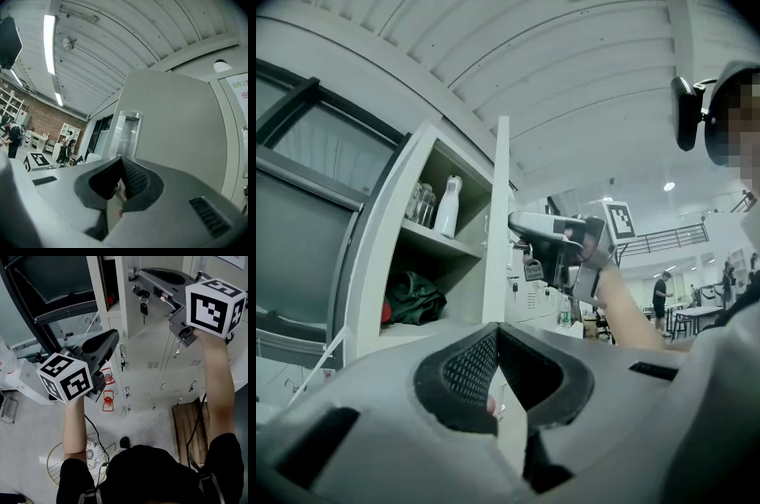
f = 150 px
relative depth the surface at (406,264) wrt the surface at (627,292) (cm) ... 28
closer one (the surface at (596,187), the white bottle @ (444,206)) ... white bottle @ (444,206)
d(the green cloth @ (414,294), the surface at (388,295)) (cm) ... 7
the green cloth @ (414,294) depth (from camera) (cm) ... 29
closest to lens, the surface at (378,168) or the surface at (388,295) ... surface at (388,295)
depth of the surface at (579,128) (cm) ... 108
estimated depth of the surface at (529,316) (cm) ... 54
